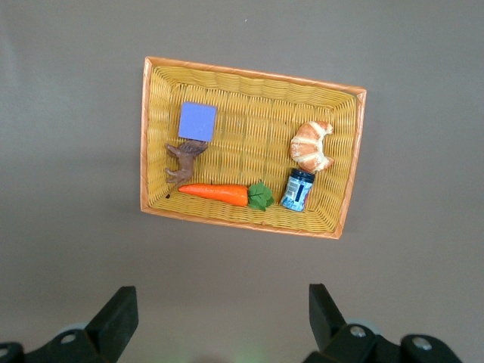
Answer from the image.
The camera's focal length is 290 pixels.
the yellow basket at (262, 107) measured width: 39 centimetres
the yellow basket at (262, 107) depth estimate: 57 centimetres
